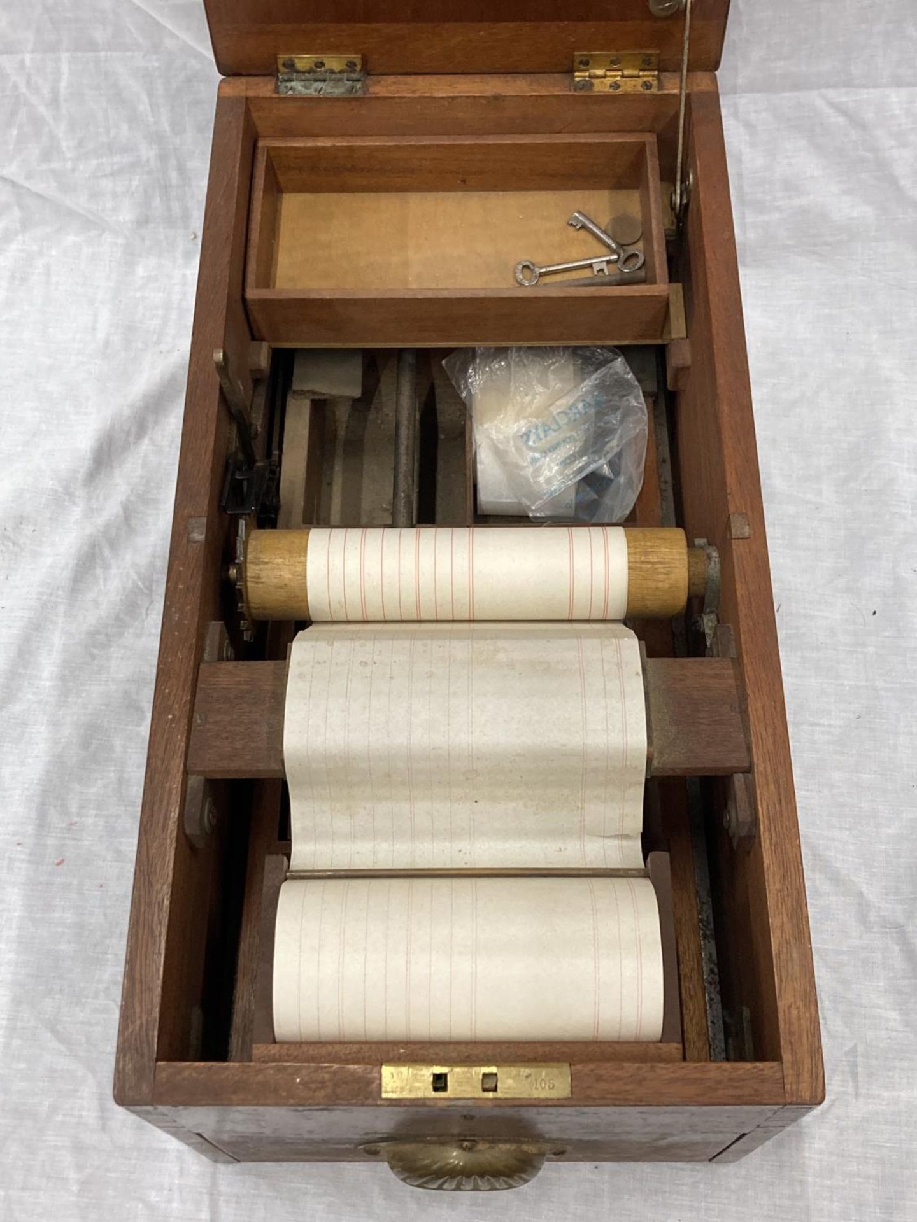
Prompt: I'm about to grab the clear plastic bag. How wide is it in inches?
Response: 3.9 inches

Prompt: In this image, which is closer: the brass lock plate or the wooden tray insert?
Response: the brass lock plate

Prompt: The lined paper roll seen at (469,962), the wooden tray insert: bigger?
Response: the wooden tray insert

Prompt: Which would the camera see as farther away: the wooden dowel roller or the clear plastic bag?
Response: the clear plastic bag

Prompt: From the image, estimate how long the wooden dowel roller really is. (Unit: inches)
Response: 7.5 inches

Prompt: I need the length of the brass lock plate. (Unit: inches)
Response: 2.7 inches

Prompt: How far does the lined paper roll seen at (469,962) lie from the point of view of this shot in inches?
Response: 26.3 inches

Prompt: Report the point-to-point distance between the lined paper roll seen at (469,962) and the wooden tray insert seen at (447,237). (Unit: inches)
Response: 14.2 inches

